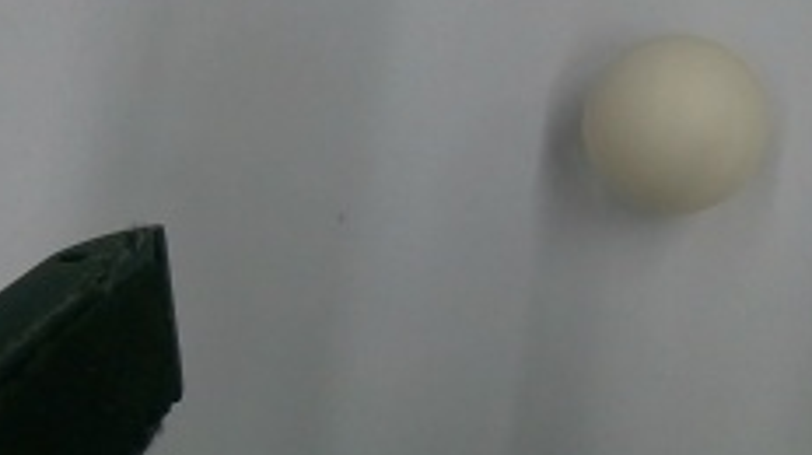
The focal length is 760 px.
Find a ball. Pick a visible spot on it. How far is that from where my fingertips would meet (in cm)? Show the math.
Where the fingertips would meet: pixel (544, 253), depth ≈ 11.4 cm
Ball: pixel (673, 124), depth ≈ 15.7 cm
Forward = object depth − fingertip depth = 15.7 − 11.4 = 4.3 cm
Right of the fingertips ≈ 3.1 cm
Down from the fingertips ≈ -2.4 cm
Distance = √(forward² + right² + down²) = √(4.3² + 3.1² + (-2.4)²) = 5.8 cm
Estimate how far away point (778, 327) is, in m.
0.188
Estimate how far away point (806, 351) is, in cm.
18.7
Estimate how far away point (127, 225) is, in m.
0.213
